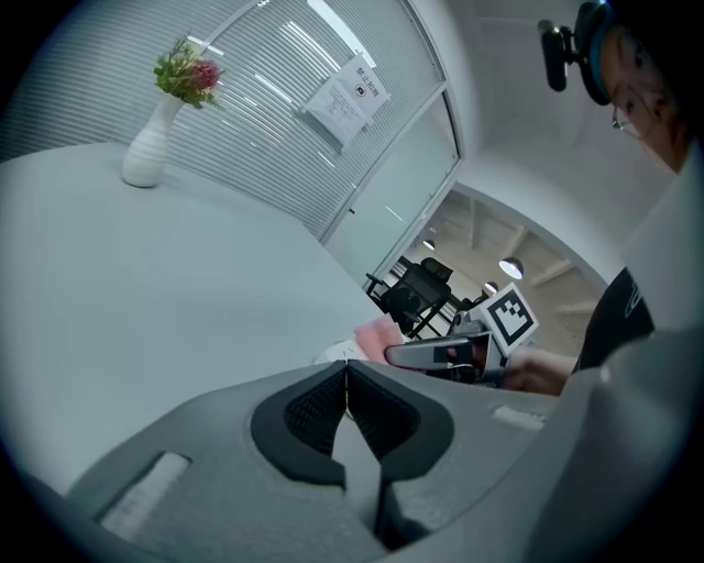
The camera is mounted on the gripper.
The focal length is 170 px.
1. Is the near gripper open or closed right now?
closed at the tips
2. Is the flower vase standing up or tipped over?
The vase is standing upright on the table.
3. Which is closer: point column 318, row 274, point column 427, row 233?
Point column 318, row 274.
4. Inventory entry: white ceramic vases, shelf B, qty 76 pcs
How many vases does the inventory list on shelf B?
The inventory lists 76 pcs on shelf B.
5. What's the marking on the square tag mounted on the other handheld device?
black and white fiducial pattern
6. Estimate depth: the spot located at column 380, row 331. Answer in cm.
Approximately 22.1 centimetres.
